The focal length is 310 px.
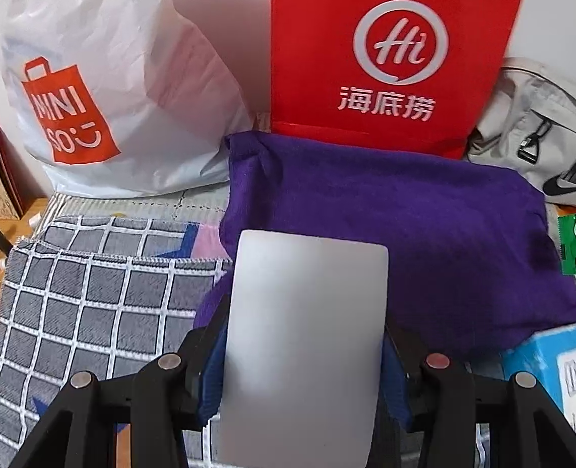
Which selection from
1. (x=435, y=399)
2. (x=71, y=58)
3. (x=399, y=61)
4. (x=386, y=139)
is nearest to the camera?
(x=435, y=399)

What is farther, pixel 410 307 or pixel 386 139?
pixel 386 139

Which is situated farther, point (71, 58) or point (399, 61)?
point (399, 61)

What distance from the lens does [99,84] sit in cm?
16.3

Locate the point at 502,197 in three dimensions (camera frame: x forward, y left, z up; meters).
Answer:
(0.305, -0.256, 0.042)

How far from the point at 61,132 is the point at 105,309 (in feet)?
0.504

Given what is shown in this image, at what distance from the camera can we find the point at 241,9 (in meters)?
0.282

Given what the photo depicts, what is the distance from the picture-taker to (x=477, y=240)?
28.6 cm

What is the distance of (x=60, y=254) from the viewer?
9.75 inches

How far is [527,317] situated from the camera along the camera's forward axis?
0.770 feet

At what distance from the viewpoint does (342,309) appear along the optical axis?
0.090 meters

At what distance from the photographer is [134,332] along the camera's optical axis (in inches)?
8.75

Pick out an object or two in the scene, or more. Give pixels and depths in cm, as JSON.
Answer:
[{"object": "checked blanket", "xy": [106, 302], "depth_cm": 23.5}, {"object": "red paper bag", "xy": [388, 35], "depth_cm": 21.2}]

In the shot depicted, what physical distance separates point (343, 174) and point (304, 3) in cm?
17.8

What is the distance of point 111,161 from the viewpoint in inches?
8.86

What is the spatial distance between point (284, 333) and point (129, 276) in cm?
21.7

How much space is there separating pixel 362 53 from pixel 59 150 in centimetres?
28.4

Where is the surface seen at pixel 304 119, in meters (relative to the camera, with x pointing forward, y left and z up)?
(0.298, -0.016, 0.116)
